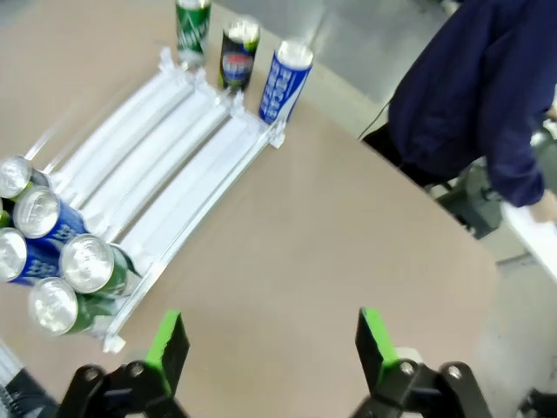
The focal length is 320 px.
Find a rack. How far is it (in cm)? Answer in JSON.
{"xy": [159, 163], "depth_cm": 41.1}
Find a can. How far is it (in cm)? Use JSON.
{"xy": [292, 58], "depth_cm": 35.2}
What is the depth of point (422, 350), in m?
0.423
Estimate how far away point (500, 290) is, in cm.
157.0
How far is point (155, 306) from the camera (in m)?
0.365
